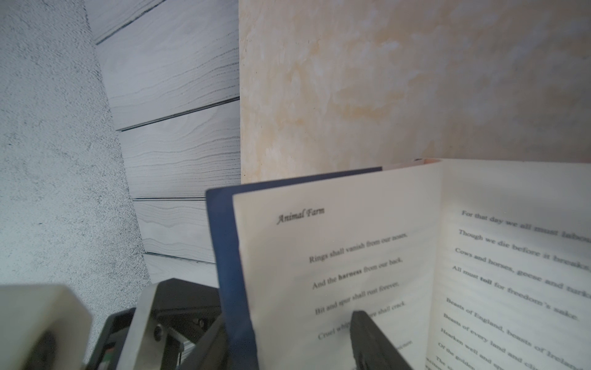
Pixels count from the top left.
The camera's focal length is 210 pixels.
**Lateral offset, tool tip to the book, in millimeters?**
89 to the right

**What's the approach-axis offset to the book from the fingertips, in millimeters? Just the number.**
32

